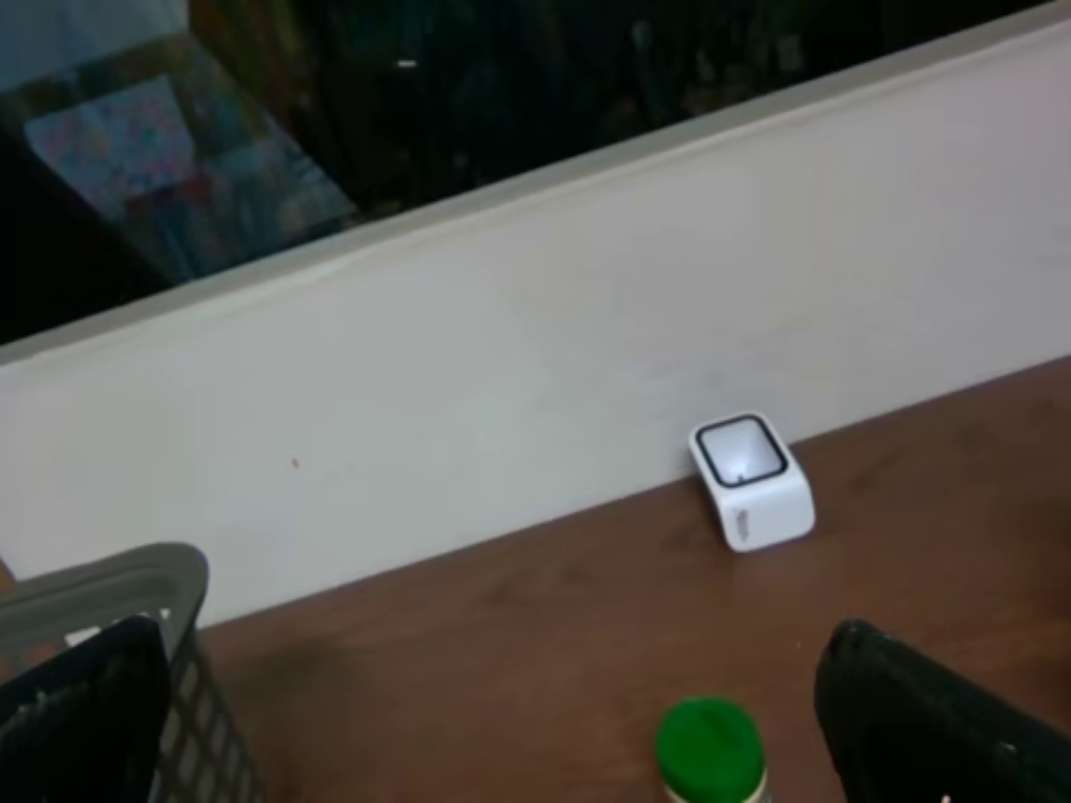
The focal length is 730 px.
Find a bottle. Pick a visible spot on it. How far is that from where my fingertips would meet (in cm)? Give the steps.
Where the fingertips would meet: at (478, 657), depth ≈ 9.5 cm
Bottle: at (707, 739), depth ≈ 45.5 cm
Forward = object depth - fingertip depth = 45.5 - 9.5 = 36.0 cm
Right of the fingertips ≈ 14.0 cm
Down from the fingertips ≈ 17.9 cm
Total distance = √(forward² + right² + down²) = √(36.0² + 14.0² + 17.9²) = 42.6 cm
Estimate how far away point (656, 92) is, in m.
0.708
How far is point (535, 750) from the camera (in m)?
0.581
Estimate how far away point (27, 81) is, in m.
0.647
